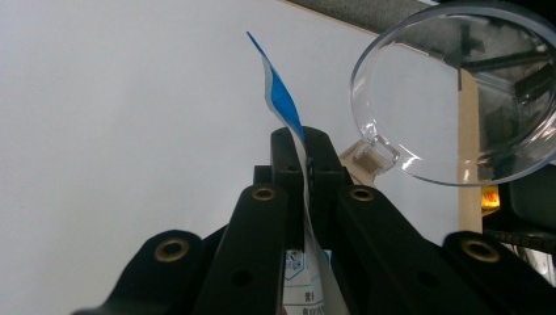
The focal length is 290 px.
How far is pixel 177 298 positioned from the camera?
49 millimetres

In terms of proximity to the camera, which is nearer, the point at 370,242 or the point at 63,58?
the point at 370,242

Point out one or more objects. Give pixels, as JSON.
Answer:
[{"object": "clear round lid", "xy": [459, 92]}, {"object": "bag", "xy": [282, 99]}]

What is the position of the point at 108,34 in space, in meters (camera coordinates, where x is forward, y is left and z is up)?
(0.257, 0.155, 0.112)

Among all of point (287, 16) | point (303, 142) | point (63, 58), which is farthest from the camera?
point (287, 16)

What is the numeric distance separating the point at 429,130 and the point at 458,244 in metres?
0.270

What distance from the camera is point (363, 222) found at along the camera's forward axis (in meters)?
0.068

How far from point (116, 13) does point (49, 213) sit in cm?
18.7

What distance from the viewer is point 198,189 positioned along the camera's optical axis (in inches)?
9.03

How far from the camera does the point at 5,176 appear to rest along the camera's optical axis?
0.670 ft

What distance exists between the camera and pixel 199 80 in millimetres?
261

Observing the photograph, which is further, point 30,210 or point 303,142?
point 30,210

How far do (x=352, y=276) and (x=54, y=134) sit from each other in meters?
0.249

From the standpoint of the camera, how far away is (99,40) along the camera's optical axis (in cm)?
25.3

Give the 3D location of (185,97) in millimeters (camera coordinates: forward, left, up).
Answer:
(253, 82, 53)

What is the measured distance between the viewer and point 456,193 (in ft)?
0.924

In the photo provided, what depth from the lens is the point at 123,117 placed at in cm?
23.6

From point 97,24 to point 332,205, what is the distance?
0.284 metres
